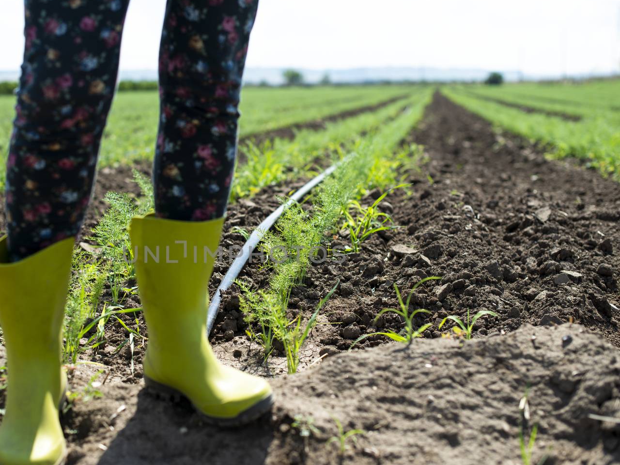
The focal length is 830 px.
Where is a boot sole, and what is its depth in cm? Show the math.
Position in the image: (210, 419)
Endpoints: (147, 388), (261, 416)
Size in the image = sqrt((261 - 147)^2 + (416 - 388)^2) = 117 px
True size: about 18.2 cm
Distance = focal length * true size / size in the image = 830 * 18.2 / 117 = 129.1 cm
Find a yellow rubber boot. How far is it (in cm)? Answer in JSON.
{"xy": [31, 356], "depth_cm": 128.2}
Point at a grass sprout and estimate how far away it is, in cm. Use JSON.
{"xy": [527, 442], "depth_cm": 125.3}
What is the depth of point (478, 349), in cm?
139.9
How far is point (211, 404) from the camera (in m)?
1.295
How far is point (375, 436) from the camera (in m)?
1.271
